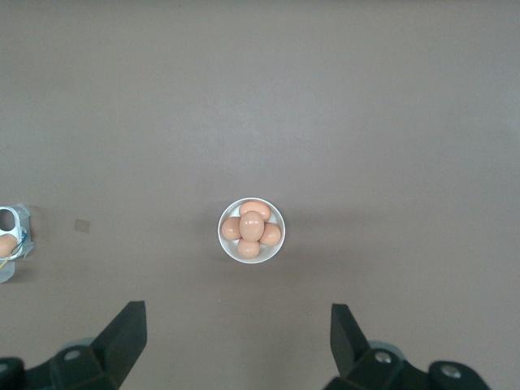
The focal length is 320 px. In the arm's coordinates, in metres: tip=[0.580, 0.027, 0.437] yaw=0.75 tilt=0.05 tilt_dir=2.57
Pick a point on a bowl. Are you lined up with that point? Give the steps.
Bowl: at (272, 251)
Spot straight below the gripper: (256, 214)
Offset right in the picture ≈ 0.028 m
Offset up in the picture ≈ -0.068 m
Picture right, in the arm's axes = (cos(yaw), sin(yaw)) = (cos(0.75), sin(0.75)) = (0.732, 0.682)
Picture up, in the arm's axes = (-sin(yaw), cos(yaw)) = (-0.682, 0.732)
Move = offset right * picture right + offset up * picture up = 0.028 * (0.732, 0.682) + (-0.068) * (-0.682, 0.732) = (0.067, -0.031) m
Target = tip + move = (0.580, 0.027) + (0.067, -0.031) = (0.647, -0.004) m
Distance to move = sqrt(0.067^2 + (-0.031)^2) = 0.074 m
Lined up (within 0.02 m)? 0.074 >= 0.02, so no
